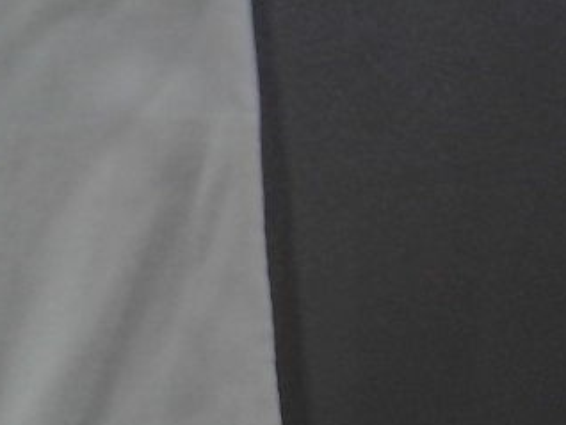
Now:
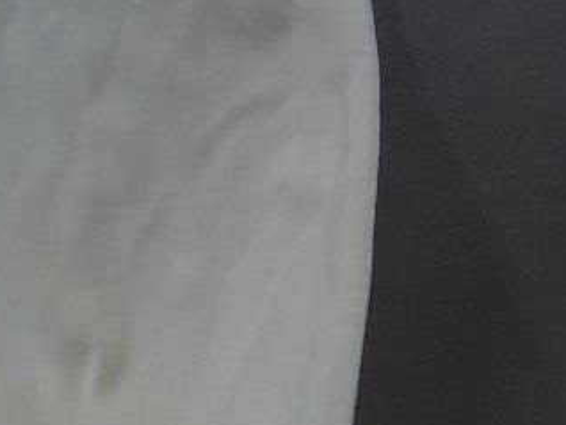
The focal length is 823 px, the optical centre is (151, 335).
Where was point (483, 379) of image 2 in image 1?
[361, 397]
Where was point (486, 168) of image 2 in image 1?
[380, 112]
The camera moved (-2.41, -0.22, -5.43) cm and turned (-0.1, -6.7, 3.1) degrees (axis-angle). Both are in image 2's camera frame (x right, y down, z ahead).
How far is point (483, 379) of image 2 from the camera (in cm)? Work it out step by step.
Same point in image 1: (361, 397)
Lens distortion: small
Without the rotation = (361, 397) rotated by (0.1, 6.7, -3.1) degrees = (470, 383)
Disparity in x = 470 - 483 = -13 px
Pixels from centre = 470 - 151 = 319 px
Depth = (focal length · move right - pixels from centre · move ahead) / disparity = (823 · (-2.41) - 319 · (-5.43)) / (-13) = (-1983.43 - (-1732.17)) / (-13) = -251.26 / (-13) = 19.3 cm
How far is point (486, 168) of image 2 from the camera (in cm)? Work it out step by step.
Same point in image 1: (380, 112)
Lens distortion: small
Without the rotation = (380, 112) rotated by (0.1, 6.7, -3.1) degrees = (475, 86)
Disparity in y = 86 - 168 = -82 px
Pixels from centre = 86 - 335 = -249 px
Depth = (focal length · move down - pixels from centre · move ahead) / disparity = (823 · (-0.22) - (-249) · (-5.43)) / (-82) = (-181.06 - 1352.07) / (-82) = -1533.13 / (-82) = 18.7 cm
